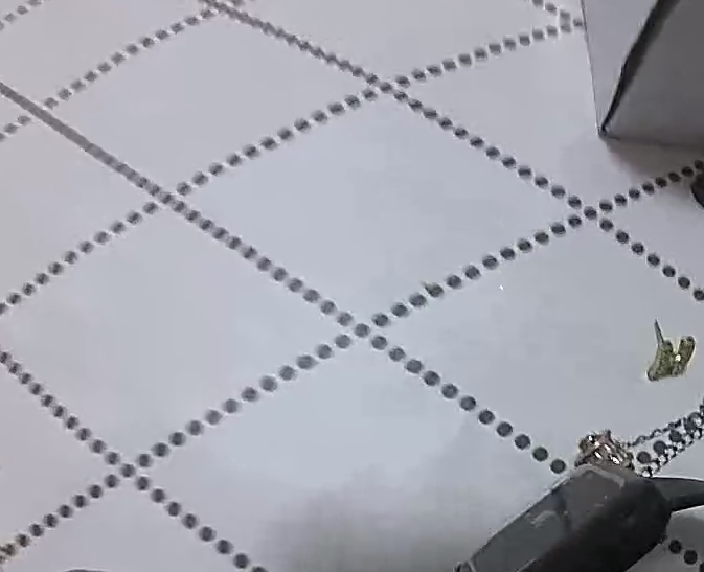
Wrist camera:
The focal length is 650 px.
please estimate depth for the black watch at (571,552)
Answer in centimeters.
The camera is 9.2 cm from the black watch at (571,552).
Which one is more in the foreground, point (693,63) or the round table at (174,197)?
Point (693,63), I think.
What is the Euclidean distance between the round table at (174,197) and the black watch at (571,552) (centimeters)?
My estimate is 12.6 cm.
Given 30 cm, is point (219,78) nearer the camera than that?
yes
